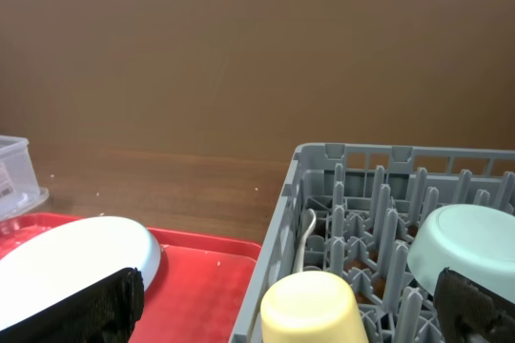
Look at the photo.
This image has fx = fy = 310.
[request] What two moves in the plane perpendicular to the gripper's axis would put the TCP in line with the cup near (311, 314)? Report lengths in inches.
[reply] 0.5 to the right and 2.8 down
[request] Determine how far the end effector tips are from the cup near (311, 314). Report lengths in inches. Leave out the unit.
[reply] 3.4
